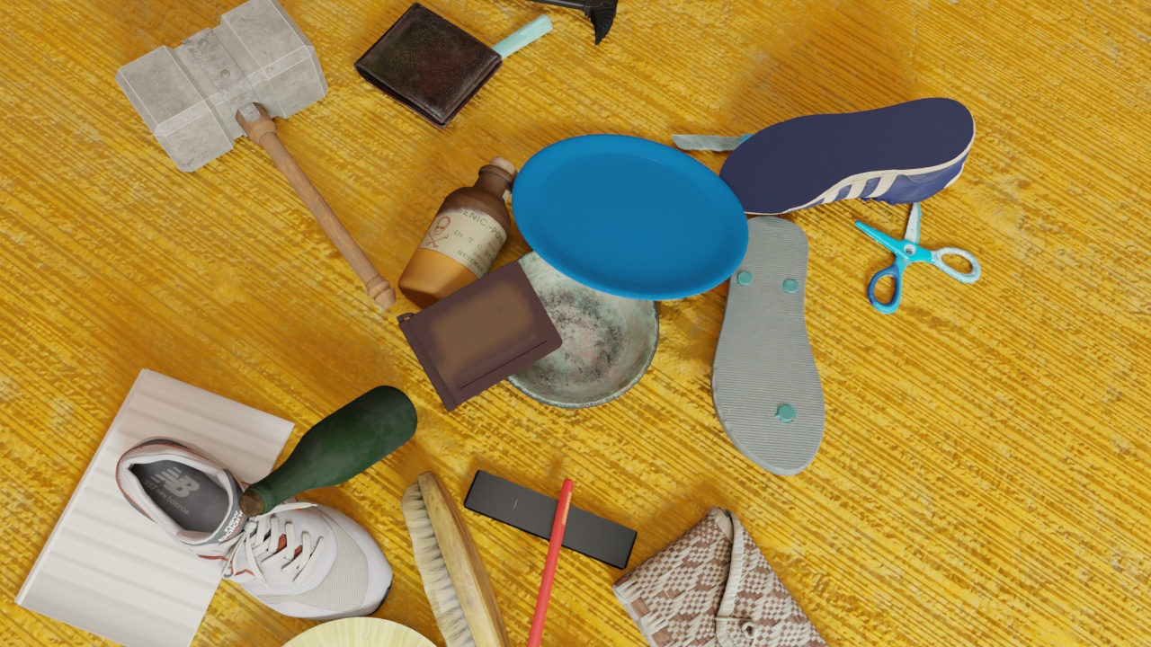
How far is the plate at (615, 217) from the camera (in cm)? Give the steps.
Edges: (514, 179), (744, 255)
Physical size parallel to the image plane ≈ 22.8 cm
Size in pixels = √((744 - 514)² + (255 - 179)²) = 242 px
Focal length ≈ 830 px
Distance from the camera = focal length × physical size / size in pixels = 830 × 22.8 / 242 = 78.2 cm
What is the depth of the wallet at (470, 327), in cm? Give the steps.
Edges: (421, 366), (539, 299)
Physical size parallel to the image plane ≈ 11.7 cm
Size in pixels = √((539 - 421)² + (366 - 299)²) = 136 px
Distance from the camera = focal length × physical size / size in pixels = 830 × 11.7 / 136 = 71.4 cm
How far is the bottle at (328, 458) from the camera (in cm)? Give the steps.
Edges: (241, 509), (412, 402)
Physical size parallel to the image plane ≈ 15.8 cm
Size in pixels = √((412 - 241)² + (509 - 402)²) = 202 px
Distance from the camera = focal length × physical size / size in pixels = 830 × 15.8 / 202 = 64.9 cm
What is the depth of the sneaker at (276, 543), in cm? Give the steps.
Edges: (116, 468), (389, 590)
Physical size parallel to the image plane ≈ 23.0 cm
Size in pixels = √((389 - 116)² + (590 - 468)²) = 299 px
Distance from the camera = focal length × physical size / size in pixels = 830 × 23.0 / 299 = 63.8 cm
